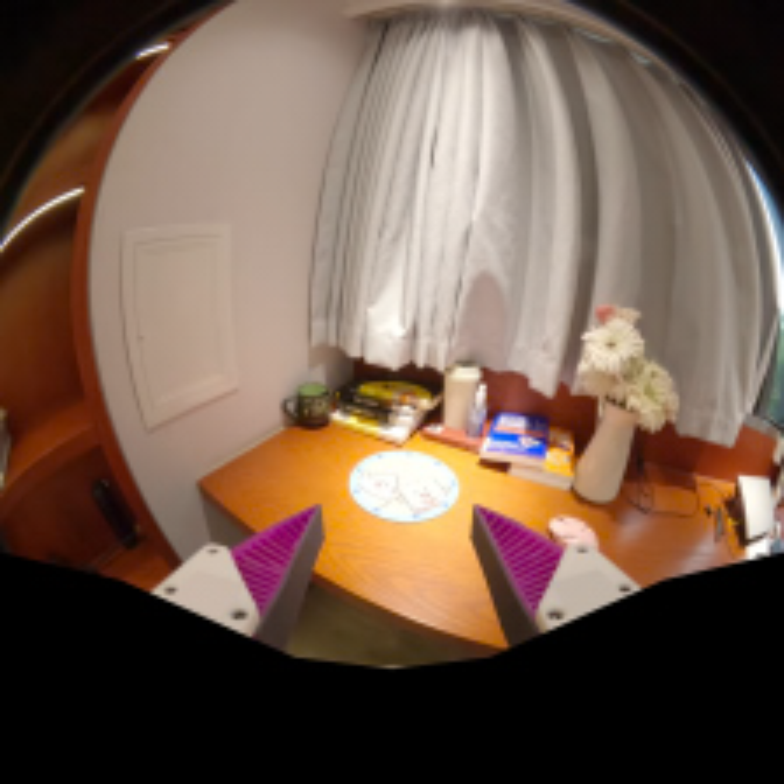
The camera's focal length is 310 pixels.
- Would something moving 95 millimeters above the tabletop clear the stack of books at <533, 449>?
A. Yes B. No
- A
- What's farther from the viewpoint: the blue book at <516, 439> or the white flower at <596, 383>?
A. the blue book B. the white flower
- A
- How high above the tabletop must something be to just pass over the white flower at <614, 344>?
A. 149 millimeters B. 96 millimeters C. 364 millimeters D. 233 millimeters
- C
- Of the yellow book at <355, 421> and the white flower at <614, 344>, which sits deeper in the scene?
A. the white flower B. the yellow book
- B
